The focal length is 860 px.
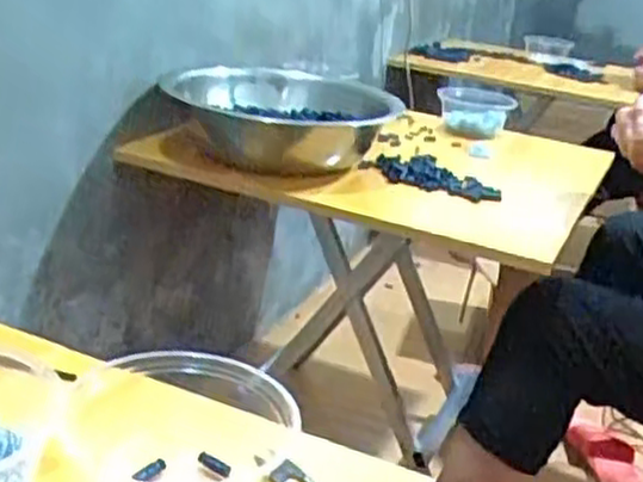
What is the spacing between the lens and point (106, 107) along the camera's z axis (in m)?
1.11

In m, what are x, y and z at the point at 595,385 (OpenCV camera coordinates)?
(0.311, 0.164, 0.979)

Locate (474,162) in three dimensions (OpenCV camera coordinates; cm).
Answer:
(21.9, -11.2, 123.6)

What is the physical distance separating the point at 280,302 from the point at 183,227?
58.0cm

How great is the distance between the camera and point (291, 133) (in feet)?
3.42

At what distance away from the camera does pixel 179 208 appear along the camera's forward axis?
123.6 centimetres

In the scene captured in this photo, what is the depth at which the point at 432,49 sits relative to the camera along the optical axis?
80.68 inches

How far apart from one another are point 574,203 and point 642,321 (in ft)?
0.62

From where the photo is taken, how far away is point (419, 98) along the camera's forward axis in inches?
80.51

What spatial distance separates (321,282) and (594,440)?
0.61 meters

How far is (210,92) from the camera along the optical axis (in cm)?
114.2

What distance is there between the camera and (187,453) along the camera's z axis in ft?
1.75

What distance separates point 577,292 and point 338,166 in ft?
1.12

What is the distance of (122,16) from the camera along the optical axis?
1.08 meters

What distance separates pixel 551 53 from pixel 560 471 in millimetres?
1124

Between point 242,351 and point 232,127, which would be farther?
point 242,351

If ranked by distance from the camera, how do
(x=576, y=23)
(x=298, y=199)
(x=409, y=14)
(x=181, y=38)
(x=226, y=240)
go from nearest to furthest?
(x=298, y=199) → (x=181, y=38) → (x=226, y=240) → (x=409, y=14) → (x=576, y=23)

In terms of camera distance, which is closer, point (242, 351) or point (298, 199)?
point (298, 199)

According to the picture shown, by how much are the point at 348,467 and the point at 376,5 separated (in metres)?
1.33

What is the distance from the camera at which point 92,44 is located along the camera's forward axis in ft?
3.44

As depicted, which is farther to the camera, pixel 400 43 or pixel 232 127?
pixel 400 43

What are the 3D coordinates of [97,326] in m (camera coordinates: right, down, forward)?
(-0.290, 0.110, 1.112)

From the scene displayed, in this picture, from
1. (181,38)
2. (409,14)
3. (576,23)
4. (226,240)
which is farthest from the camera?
(576,23)
